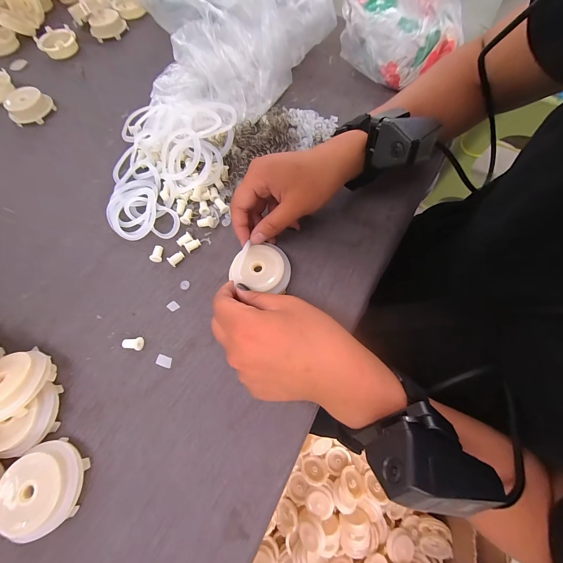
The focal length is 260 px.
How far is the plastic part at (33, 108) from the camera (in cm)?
35.7
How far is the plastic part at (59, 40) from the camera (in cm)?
41.8
